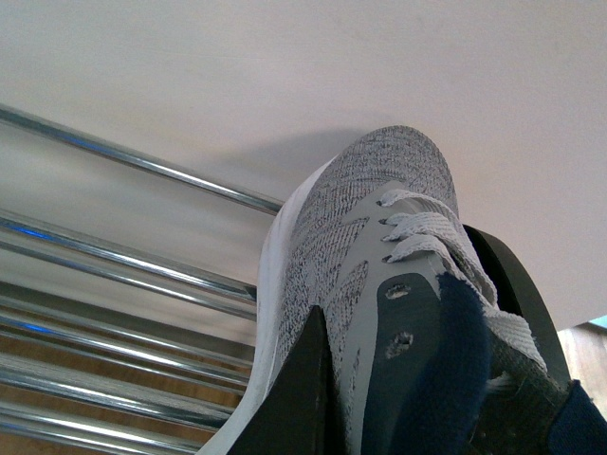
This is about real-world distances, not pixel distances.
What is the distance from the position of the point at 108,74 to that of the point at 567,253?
0.36 m

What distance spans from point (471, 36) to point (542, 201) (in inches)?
5.43

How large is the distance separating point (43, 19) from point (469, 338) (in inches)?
9.62

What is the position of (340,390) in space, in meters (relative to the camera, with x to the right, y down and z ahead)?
(0.007, 0.029, 0.070)

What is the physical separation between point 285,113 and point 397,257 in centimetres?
16.0

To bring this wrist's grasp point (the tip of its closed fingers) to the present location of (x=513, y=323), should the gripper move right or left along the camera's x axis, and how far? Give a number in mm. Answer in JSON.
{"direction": "right", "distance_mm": 38}

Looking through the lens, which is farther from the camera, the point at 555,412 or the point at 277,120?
the point at 277,120

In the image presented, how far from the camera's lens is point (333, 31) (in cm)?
18.3

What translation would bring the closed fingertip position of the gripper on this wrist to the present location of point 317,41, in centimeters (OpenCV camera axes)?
(-0.1, -11.8, 8.7)

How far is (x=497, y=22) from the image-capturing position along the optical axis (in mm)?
172

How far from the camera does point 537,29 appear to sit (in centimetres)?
17.3

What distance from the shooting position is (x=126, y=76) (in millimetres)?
213

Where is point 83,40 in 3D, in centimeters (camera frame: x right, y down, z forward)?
(-11.7, -10.2, 19.9)

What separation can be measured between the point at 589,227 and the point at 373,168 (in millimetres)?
224

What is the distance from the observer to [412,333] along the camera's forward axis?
6.6 cm

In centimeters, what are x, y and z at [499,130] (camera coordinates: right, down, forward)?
(11.3, -5.9, 21.7)

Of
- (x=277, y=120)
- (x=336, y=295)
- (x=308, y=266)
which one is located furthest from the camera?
(x=277, y=120)

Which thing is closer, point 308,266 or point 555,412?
point 555,412

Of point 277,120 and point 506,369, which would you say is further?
point 277,120

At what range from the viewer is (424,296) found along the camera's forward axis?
0.232 ft

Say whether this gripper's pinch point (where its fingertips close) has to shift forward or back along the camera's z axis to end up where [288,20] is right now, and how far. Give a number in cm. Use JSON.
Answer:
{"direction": "forward", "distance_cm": 8.1}

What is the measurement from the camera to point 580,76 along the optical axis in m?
0.19

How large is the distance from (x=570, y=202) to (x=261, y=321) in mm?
240

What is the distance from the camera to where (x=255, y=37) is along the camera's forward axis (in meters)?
0.19

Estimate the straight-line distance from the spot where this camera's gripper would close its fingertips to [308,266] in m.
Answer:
0.02

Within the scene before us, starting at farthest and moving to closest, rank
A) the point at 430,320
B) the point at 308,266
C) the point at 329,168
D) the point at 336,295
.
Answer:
the point at 329,168, the point at 308,266, the point at 336,295, the point at 430,320

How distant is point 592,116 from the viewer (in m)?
0.20
